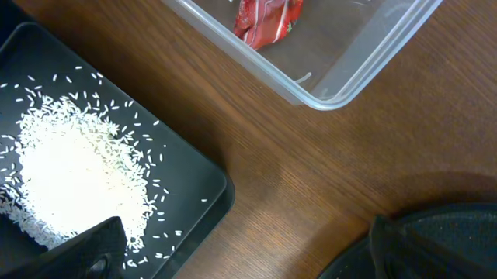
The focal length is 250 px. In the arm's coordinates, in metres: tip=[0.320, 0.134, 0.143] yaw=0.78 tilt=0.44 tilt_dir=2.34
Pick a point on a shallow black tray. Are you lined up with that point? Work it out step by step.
Shallow black tray: at (35, 55)
Spot straight below the gripper: (247, 171)
Offset right in the picture ≈ -0.200 m
Offset up in the picture ≈ 0.111 m
Picture right, in the arm's axes = (cos(yaw), sin(yaw)) = (cos(0.78), sin(0.78)) = (0.711, 0.703)
Picture up, in the arm's axes = (-sin(yaw), cos(yaw)) = (-0.703, 0.711)
Move = offset right · picture right + offset up · picture up = -0.200 · (0.711, 0.703) + 0.111 · (-0.703, 0.711) = (-0.220, -0.062) m
New position = tip + move = (0.320, 0.134) + (-0.220, -0.062) = (0.100, 0.072) m
Distance to move = √((-0.220)² + (-0.062)²) = 0.229 m
Lined up (within 0.02 m)? 0.229 ≥ 0.02, so no
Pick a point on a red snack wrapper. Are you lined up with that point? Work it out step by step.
Red snack wrapper: at (266, 16)
Spot straight below the gripper: (247, 171)
Offset right in the picture ≈ 0.016 m
Offset up in the picture ≈ 0.138 m
Picture right, in the arm's axes = (cos(yaw), sin(yaw)) = (cos(0.78), sin(0.78)) = (0.711, 0.703)
Picture up, in the arm's axes = (-sin(yaw), cos(yaw)) = (-0.703, 0.711)
Move = offset right · picture right + offset up · picture up = 0.016 · (0.711, 0.703) + 0.138 · (-0.703, 0.711) = (-0.086, 0.109) m
New position = tip + move = (0.320, 0.134) + (-0.086, 0.109) = (0.234, 0.243) m
Distance to move = √((-0.086)² + 0.109²) = 0.139 m
Lined up (within 0.02 m)? 0.139 ≥ 0.02, so no
